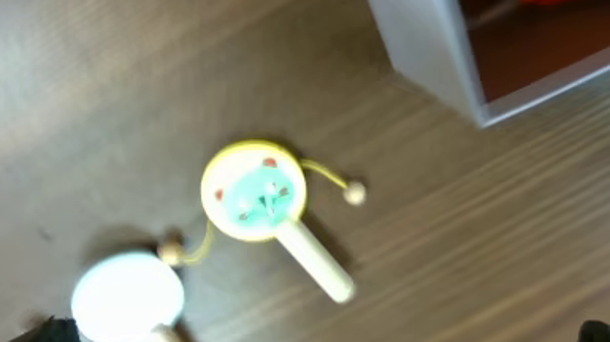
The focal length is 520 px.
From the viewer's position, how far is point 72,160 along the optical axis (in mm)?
238

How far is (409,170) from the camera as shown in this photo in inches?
10.46

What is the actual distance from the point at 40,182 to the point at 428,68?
0.180m

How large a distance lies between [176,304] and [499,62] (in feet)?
0.633

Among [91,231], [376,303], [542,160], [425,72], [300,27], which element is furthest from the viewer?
[376,303]

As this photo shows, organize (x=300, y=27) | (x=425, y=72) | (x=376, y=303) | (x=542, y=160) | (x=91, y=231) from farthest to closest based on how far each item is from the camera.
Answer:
1. (x=376, y=303)
2. (x=542, y=160)
3. (x=91, y=231)
4. (x=300, y=27)
5. (x=425, y=72)

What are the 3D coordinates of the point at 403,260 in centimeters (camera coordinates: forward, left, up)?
(28.9, -5.6, -5.0)

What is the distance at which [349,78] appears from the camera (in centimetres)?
24.1

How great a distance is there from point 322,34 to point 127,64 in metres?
0.086

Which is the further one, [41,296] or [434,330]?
[434,330]

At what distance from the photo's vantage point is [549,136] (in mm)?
270

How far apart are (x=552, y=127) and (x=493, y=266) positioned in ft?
0.291

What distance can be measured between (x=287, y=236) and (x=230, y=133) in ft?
0.189

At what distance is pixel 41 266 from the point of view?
25.8cm

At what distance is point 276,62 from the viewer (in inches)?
9.18

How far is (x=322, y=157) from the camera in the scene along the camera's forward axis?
25.6 cm

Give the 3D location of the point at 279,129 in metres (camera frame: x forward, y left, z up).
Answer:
(0.246, 0.012, 0.020)

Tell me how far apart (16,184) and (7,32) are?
69mm

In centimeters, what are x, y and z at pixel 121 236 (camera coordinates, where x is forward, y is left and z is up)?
(25.7, 9.0, -3.2)

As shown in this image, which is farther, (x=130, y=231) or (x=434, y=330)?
(x=434, y=330)

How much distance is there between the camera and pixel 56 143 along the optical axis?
0.234m

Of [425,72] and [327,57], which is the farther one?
[327,57]

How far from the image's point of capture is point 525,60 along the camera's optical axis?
0.585 ft
